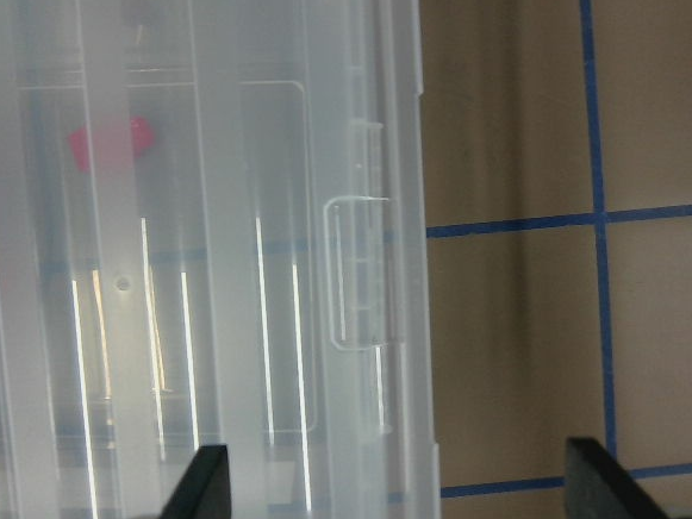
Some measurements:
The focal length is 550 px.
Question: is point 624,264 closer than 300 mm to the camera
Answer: no

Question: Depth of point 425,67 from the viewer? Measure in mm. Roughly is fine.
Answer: approx. 477 mm

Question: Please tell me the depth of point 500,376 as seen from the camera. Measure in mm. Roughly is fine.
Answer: approx. 499 mm

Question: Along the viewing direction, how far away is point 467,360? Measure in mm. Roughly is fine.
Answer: approx. 498 mm

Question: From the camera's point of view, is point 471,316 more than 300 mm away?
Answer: yes

